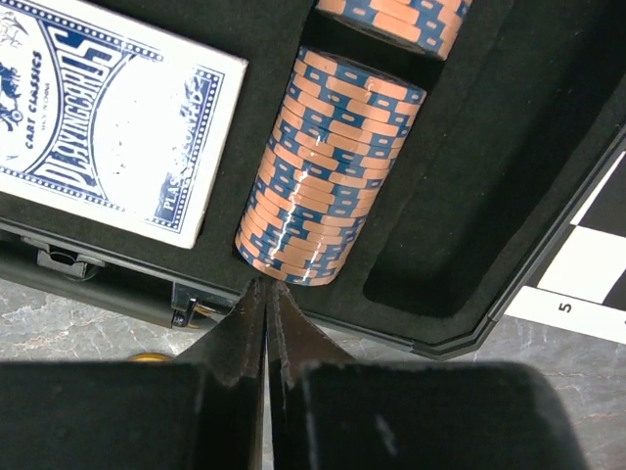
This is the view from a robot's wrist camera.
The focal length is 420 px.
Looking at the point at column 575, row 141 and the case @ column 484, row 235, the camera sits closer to the point at column 575, row 141.
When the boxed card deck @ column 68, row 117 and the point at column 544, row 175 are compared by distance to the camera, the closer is the boxed card deck @ column 68, row 117.
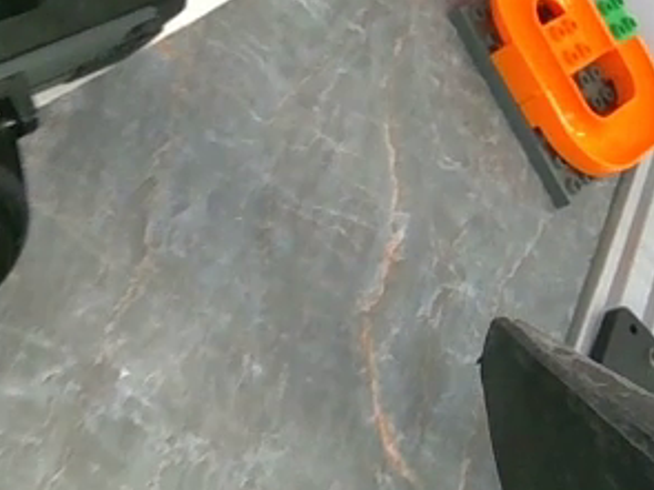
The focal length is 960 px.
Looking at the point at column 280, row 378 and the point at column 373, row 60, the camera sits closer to the point at column 280, row 378.
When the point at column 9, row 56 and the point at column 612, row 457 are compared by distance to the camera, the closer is the point at column 612, row 457.
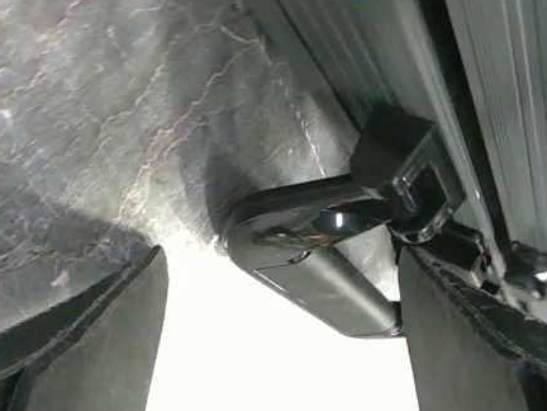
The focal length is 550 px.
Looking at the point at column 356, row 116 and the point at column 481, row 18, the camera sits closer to the point at column 481, row 18.
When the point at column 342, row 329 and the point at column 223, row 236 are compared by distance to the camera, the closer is the point at column 223, row 236.
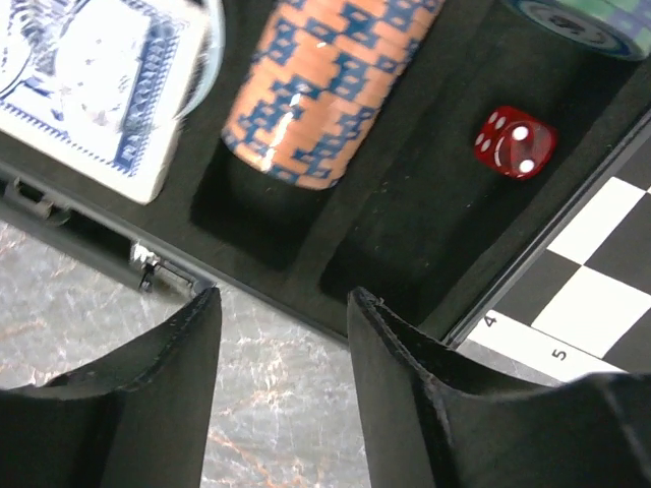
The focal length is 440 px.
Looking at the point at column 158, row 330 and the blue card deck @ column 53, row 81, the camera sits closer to the point at column 158, row 330.
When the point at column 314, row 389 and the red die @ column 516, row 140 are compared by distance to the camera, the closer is the red die @ column 516, row 140.
